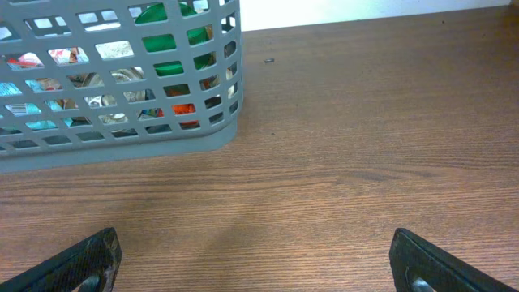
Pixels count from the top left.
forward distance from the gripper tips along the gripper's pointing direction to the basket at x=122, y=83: 158 mm
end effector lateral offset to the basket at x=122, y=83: 120 mm to the left
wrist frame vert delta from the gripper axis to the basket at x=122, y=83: 25 mm up
